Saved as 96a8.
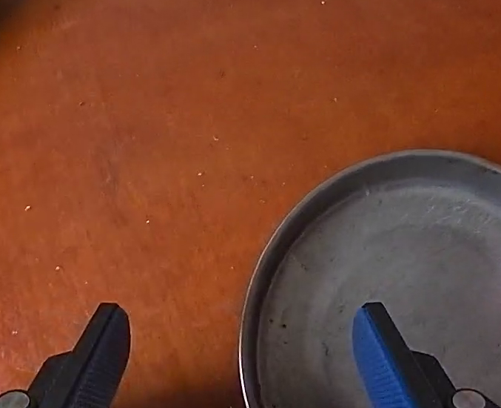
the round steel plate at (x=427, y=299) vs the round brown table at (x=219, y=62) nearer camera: The round steel plate
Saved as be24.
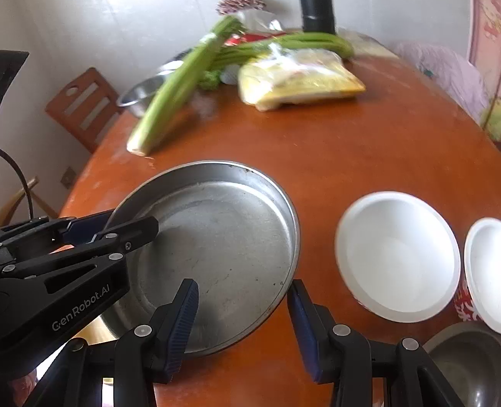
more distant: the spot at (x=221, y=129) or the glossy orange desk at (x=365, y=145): The spot at (x=221, y=129)
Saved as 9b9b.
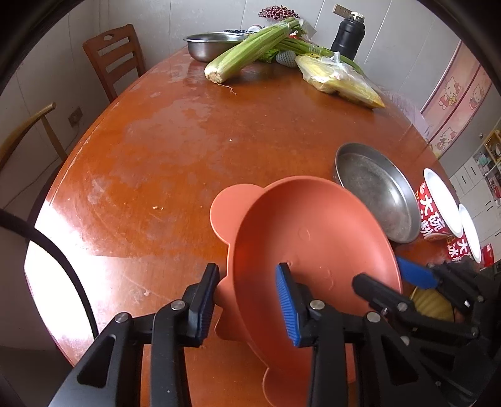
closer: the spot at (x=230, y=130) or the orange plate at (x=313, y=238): The orange plate at (x=313, y=238)
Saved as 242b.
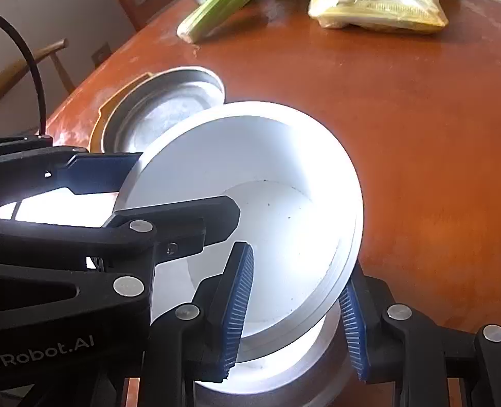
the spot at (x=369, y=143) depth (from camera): 0.284 metres
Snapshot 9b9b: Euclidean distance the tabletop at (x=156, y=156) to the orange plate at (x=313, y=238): 0.168 metres
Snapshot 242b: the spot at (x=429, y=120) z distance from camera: 0.286 metres
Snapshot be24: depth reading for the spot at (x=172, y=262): 0.151 metres
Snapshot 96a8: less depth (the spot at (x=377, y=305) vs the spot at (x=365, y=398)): The spot at (x=377, y=305)
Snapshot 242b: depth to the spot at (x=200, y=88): 0.320 metres
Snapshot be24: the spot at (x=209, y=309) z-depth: 0.127 metres
